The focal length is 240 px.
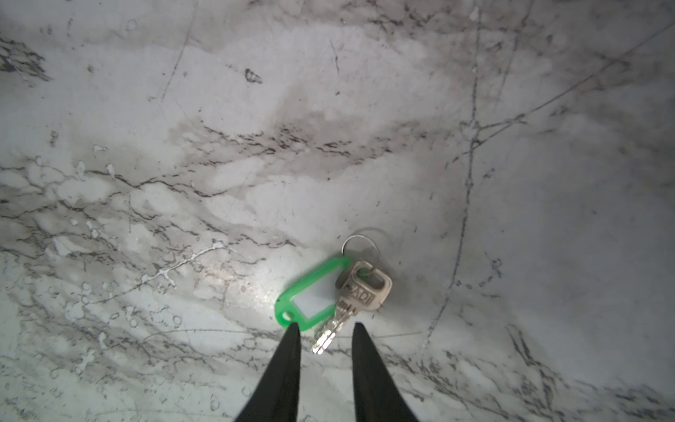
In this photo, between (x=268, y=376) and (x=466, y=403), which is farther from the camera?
(x=466, y=403)

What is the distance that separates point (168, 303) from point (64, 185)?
8.3cm

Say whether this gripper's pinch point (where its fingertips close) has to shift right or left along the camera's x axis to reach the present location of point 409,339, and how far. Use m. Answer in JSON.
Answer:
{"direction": "right", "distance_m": 0.041}

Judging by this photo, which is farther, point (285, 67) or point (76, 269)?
point (76, 269)

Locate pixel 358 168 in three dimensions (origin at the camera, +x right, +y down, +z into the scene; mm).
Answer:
(14, -14, 106)

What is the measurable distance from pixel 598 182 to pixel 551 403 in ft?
0.311

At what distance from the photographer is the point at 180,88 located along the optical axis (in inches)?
4.44

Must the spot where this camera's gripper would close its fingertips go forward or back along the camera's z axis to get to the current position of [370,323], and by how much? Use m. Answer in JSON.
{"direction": "forward", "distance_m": 0.021}

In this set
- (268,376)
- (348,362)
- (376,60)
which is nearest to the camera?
(268,376)

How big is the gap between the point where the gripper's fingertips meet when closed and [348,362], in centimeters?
3.8

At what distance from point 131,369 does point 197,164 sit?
126 mm

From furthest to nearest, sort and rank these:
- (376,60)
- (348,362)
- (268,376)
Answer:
(348,362) > (376,60) > (268,376)

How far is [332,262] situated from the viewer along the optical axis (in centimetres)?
11.2

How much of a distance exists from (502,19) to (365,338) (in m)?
0.123

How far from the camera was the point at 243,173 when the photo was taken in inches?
4.49

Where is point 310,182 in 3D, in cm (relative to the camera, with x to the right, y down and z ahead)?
(-0.8, -0.9, 11.0)

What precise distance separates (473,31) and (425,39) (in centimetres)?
1.8

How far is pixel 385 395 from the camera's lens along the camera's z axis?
0.060 m

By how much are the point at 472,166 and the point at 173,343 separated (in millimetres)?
177

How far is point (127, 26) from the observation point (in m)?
0.112

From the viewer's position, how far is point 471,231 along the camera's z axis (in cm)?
10.3

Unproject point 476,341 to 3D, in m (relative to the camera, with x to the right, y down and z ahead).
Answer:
(0.069, 0.060, 0.109)

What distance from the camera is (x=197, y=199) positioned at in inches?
4.71

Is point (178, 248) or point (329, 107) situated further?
point (178, 248)

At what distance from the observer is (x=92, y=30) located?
0.115 meters

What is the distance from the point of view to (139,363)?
14.0cm

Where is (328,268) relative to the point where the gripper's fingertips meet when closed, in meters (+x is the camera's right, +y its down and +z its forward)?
(0.001, -0.021, 0.018)
